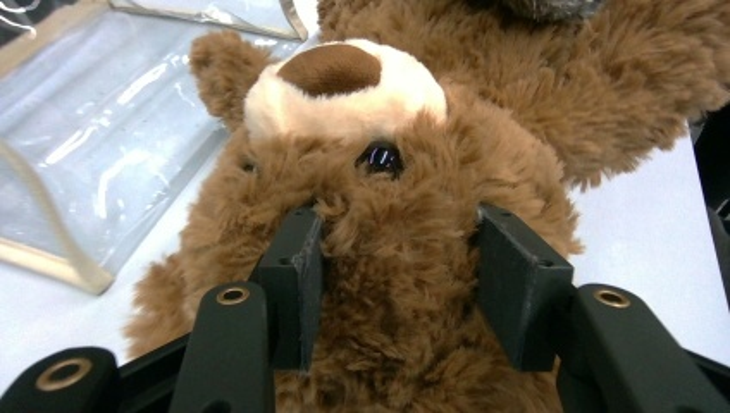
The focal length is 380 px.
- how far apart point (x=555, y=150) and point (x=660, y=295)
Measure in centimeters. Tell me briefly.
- My estimate is 10.8 centimetres.
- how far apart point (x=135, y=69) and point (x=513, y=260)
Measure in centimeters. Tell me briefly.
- My estimate is 33.3 centimetres.
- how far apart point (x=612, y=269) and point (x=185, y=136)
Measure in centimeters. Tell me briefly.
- My estimate is 27.4 centimetres.
